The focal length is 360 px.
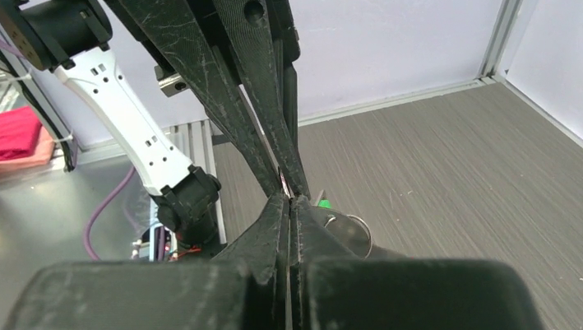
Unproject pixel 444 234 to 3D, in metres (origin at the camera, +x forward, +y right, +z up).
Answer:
(0.575, 0.249, -0.112)

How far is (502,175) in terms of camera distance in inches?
25.57

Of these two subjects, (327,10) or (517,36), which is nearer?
(327,10)

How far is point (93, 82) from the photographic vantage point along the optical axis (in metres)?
0.423

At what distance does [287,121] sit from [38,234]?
2.173 feet

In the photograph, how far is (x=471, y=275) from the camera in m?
0.034

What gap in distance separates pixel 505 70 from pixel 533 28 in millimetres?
126

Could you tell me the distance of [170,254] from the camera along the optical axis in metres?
0.587

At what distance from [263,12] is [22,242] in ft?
2.309

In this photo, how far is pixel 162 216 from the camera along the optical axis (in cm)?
50.6

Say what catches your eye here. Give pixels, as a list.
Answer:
- green-tagged key (323, 202)

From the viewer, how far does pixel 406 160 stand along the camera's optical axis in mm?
695

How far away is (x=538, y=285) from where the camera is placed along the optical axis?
50.4 centimetres

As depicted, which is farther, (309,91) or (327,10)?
(309,91)

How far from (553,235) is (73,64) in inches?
28.42

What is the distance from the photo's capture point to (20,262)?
599 millimetres

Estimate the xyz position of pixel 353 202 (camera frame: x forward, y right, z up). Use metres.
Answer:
(0.634, 0.110, -0.066)

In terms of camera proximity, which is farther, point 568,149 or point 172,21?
point 568,149
